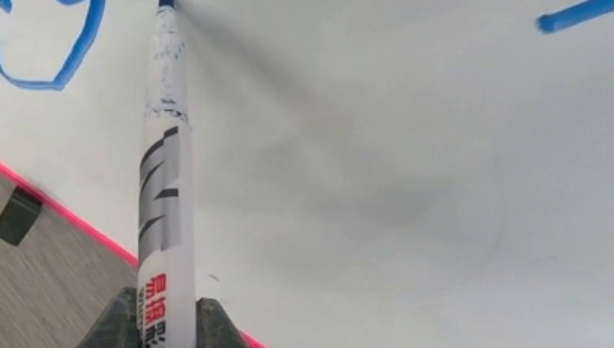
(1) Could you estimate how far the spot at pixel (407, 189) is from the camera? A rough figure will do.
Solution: around 7 inches
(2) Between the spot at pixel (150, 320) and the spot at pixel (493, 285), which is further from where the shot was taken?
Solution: the spot at pixel (493, 285)
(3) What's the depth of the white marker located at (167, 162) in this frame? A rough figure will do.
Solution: around 5 inches
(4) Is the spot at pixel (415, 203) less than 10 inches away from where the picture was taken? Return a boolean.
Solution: true
